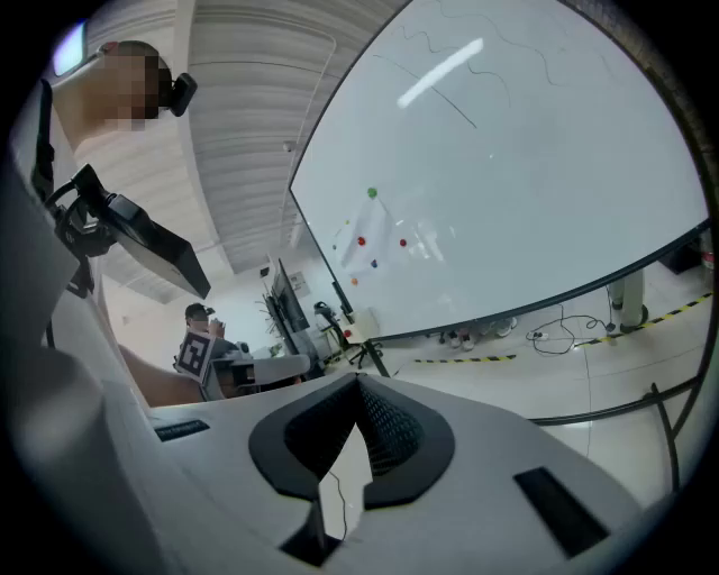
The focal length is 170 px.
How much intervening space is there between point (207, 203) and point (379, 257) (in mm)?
2614

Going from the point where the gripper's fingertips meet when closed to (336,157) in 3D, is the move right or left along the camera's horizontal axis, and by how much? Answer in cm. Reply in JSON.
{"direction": "left", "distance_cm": 8.1}

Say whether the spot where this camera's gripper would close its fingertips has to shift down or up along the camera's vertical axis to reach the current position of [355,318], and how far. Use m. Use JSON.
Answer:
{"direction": "down", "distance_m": 0.107}

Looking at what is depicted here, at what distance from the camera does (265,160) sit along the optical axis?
183.0cm

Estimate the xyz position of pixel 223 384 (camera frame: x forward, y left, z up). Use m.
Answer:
(0.163, 0.166, -0.124)

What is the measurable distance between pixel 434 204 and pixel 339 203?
1.458ft

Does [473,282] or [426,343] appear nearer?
[473,282]

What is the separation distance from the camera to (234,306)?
3740mm

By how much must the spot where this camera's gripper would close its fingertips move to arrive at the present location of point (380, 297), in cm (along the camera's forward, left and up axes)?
(67.5, -11.9, -0.1)

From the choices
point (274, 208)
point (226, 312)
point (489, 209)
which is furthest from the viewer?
point (226, 312)

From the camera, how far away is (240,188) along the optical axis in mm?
2023

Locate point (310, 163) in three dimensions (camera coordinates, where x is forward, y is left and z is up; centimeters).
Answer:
(79.7, 24.6, 66.3)

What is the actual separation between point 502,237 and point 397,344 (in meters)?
2.891

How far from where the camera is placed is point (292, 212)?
10.866 feet

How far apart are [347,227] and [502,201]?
60.9 cm

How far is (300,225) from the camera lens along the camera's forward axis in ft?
12.423

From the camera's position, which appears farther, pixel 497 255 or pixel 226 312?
pixel 226 312

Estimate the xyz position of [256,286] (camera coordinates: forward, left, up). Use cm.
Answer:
(414.1, 261.8, -4.1)

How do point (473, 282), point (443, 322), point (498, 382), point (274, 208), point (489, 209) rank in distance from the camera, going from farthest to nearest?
point (274, 208), point (498, 382), point (443, 322), point (473, 282), point (489, 209)

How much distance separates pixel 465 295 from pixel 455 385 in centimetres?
137.6

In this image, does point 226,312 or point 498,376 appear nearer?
point 498,376

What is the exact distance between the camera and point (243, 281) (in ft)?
13.204

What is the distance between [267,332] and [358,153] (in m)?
4.346

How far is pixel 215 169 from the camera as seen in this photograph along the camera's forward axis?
1.492 m

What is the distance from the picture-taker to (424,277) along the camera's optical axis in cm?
59.4

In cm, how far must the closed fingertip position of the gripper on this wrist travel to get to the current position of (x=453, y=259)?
52.2

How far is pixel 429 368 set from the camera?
1815 mm
